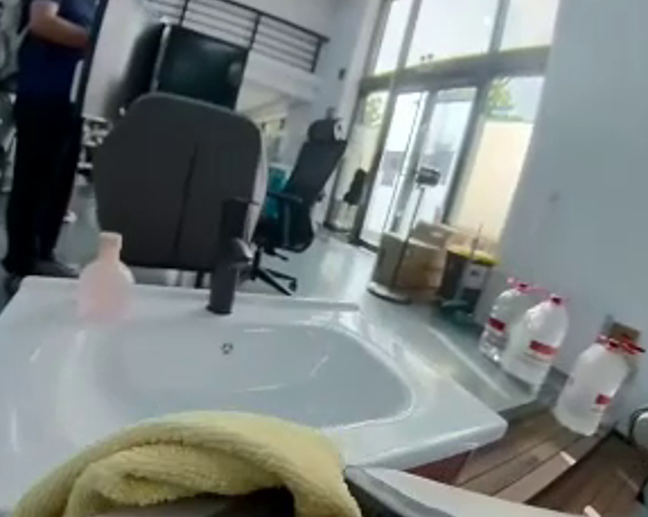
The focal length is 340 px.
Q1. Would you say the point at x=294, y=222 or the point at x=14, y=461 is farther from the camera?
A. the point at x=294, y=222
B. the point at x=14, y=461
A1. A

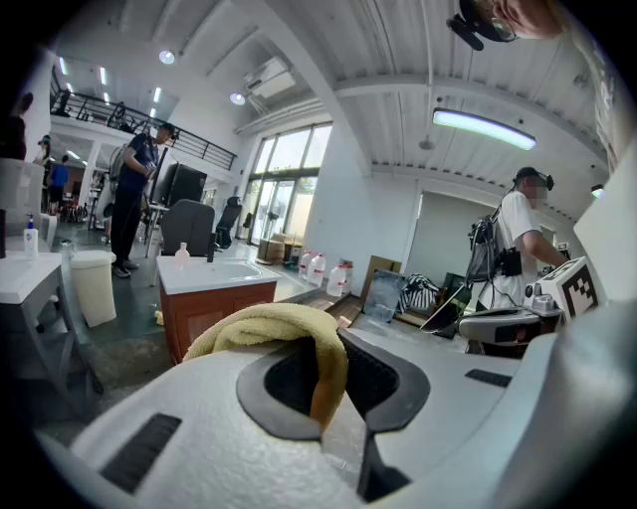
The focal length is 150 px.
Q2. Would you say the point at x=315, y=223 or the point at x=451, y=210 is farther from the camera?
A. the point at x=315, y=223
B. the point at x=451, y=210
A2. A

